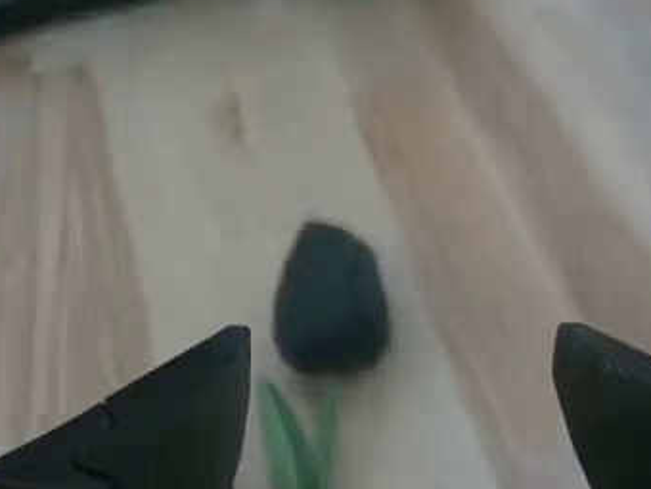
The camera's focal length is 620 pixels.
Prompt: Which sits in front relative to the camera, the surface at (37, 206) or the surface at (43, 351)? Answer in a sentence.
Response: The surface at (43, 351) is closer to the camera.

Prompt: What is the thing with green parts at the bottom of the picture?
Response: An artificial-looking tulip

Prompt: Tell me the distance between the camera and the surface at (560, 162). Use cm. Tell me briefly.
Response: 22.5 cm, roughly.

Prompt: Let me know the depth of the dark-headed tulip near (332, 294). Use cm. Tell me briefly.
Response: Around 17.8 cm.

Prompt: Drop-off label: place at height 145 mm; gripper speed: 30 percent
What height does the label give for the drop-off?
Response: 145 mm

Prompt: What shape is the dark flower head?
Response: Like an egg, narrower at the top

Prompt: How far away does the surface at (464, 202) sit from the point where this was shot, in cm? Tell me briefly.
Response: 22.0 cm from the camera.

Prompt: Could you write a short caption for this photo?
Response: A dark-headed tulip lies on a pale wooden surface between two black gripper fingers.

